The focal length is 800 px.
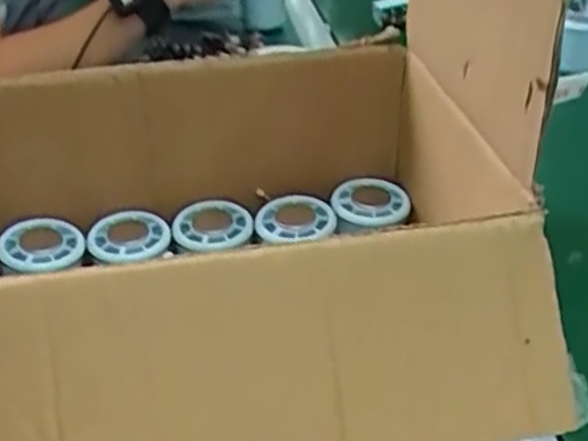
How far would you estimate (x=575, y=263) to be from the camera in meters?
0.65

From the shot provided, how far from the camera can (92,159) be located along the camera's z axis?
1.930 feet

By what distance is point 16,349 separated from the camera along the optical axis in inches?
13.55

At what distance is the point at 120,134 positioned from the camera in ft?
1.87

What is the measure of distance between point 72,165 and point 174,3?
47.4 centimetres

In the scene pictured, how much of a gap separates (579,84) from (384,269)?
0.19 m

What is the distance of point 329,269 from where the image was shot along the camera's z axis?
0.36 metres

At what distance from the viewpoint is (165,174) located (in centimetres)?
58.5

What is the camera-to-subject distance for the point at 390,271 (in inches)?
14.03

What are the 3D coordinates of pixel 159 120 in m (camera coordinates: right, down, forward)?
(-0.094, -0.070, 0.558)

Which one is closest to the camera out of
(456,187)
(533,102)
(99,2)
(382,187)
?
(533,102)

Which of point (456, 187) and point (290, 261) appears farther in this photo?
point (456, 187)

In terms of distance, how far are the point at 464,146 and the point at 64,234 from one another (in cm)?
27.6

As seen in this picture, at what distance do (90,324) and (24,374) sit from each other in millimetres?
34

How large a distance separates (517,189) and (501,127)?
50 mm

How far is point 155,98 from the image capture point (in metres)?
0.54

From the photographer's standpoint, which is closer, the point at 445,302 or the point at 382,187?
the point at 445,302

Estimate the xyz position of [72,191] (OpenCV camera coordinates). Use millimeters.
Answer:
(-169, -22, 611)

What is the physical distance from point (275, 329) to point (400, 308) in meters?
0.06

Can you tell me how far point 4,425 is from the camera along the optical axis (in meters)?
0.33

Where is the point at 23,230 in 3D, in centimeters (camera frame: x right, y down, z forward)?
(-18.8, 0.7, 55.4)

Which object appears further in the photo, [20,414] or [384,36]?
[384,36]

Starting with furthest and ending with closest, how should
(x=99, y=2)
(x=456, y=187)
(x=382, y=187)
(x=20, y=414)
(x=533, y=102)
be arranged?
(x=99, y=2) > (x=382, y=187) > (x=456, y=187) > (x=533, y=102) > (x=20, y=414)
